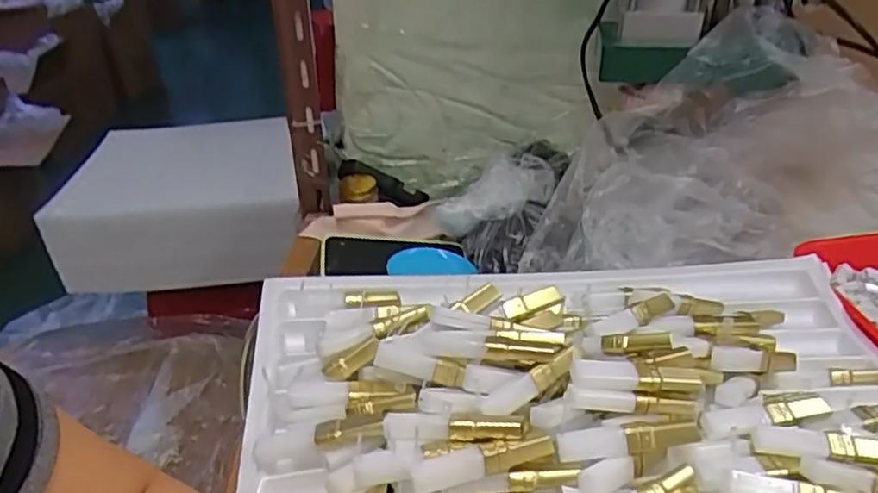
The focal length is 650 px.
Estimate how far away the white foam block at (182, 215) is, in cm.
105.2
